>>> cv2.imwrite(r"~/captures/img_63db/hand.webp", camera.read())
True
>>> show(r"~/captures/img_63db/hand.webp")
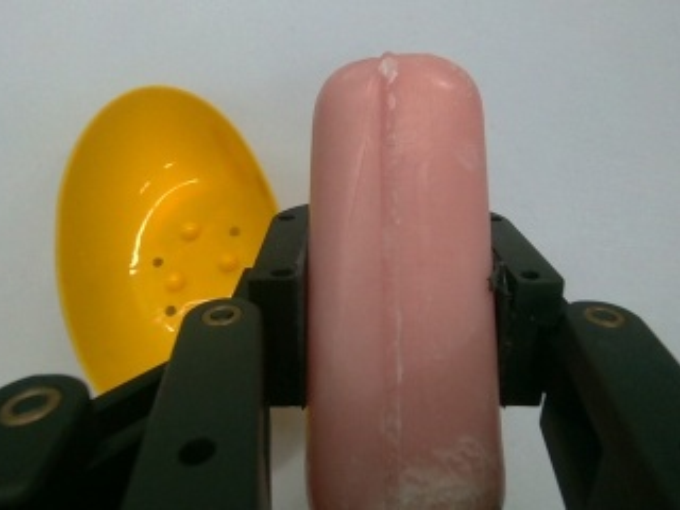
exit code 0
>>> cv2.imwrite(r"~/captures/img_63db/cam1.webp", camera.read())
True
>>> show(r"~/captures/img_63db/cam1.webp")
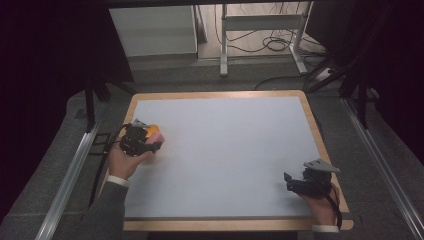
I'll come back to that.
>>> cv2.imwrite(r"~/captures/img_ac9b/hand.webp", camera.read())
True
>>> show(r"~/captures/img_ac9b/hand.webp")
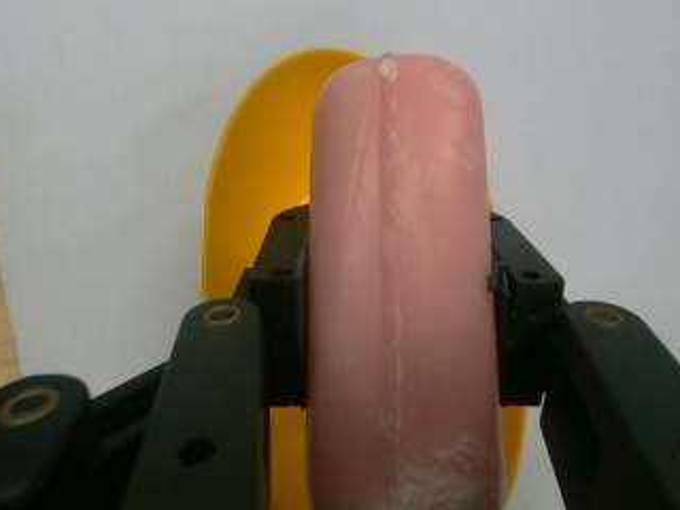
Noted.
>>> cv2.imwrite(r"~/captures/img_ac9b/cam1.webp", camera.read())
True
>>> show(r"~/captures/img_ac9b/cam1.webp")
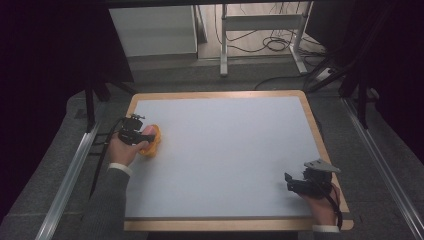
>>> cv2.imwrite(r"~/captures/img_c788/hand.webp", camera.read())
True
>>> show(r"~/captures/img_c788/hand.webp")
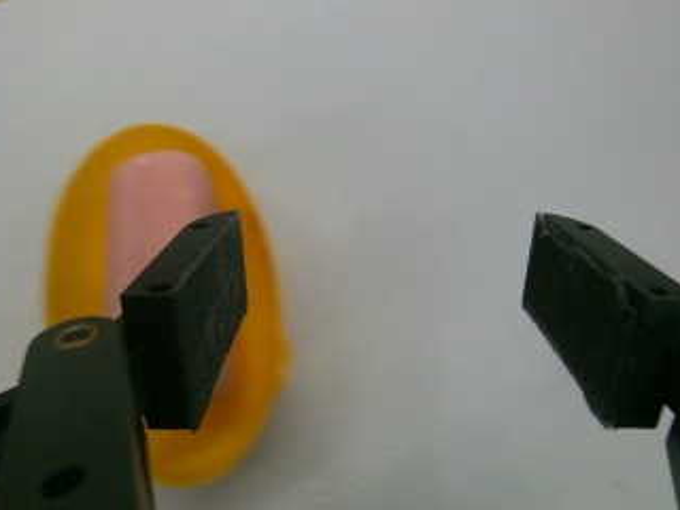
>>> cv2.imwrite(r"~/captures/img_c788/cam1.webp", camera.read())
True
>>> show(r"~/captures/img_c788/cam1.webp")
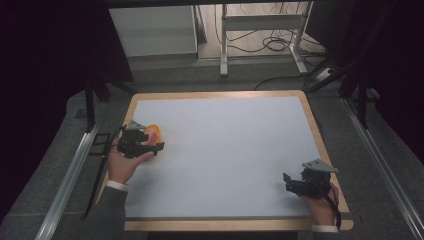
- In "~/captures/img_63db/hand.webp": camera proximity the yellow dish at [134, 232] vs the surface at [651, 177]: yellow dish at [134, 232]
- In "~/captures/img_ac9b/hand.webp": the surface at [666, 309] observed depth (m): 0.162
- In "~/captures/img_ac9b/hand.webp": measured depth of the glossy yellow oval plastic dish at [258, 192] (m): 0.130
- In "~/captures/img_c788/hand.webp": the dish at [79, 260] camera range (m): 0.164
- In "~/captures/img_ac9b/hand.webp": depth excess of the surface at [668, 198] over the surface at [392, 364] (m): 0.109
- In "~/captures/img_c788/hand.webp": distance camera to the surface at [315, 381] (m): 0.191
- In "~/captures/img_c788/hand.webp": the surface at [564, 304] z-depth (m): 0.092
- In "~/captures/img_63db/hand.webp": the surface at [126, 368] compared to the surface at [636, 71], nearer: surface at [126, 368]
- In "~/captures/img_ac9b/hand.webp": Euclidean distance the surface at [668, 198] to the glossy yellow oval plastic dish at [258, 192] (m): 0.157
